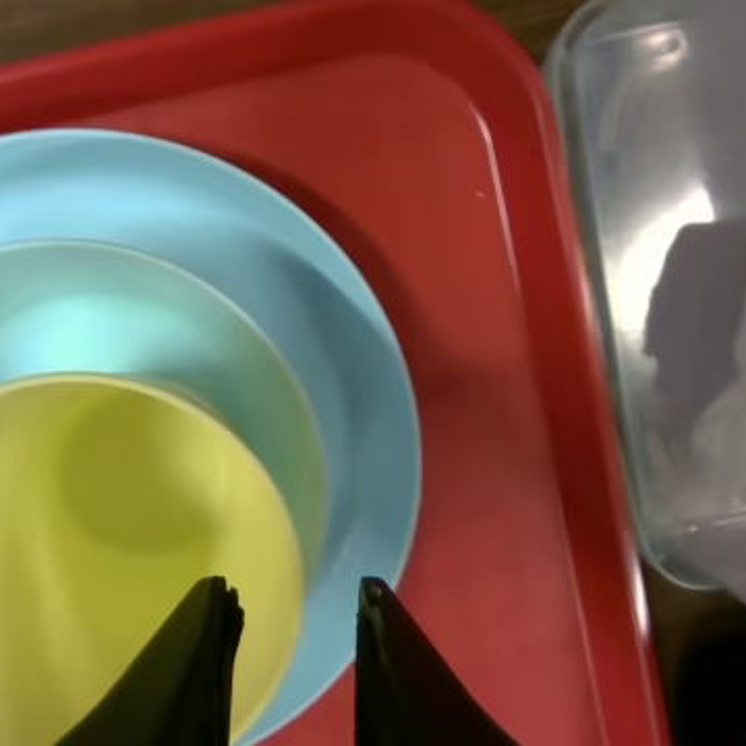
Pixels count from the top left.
Q1. Would the part of the light blue bowl near (48, 191) be in the half of this photo touching the neighbouring image if the neighbour went on the right?
A1. No.

Q2. If this photo were printed as a transparency, would the light blue bowl near (48, 191) appear on the right or left when viewed face-down?
A2. Right.

